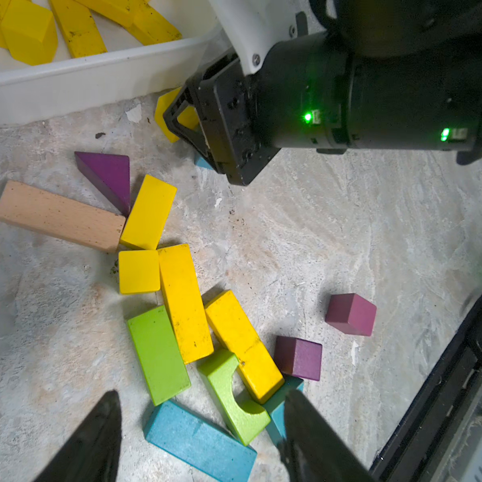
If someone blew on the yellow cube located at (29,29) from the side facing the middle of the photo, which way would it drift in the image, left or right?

Left.

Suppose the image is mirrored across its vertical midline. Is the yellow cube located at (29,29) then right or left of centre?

Right.

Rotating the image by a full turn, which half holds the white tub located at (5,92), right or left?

Left.

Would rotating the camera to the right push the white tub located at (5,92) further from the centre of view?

Yes.

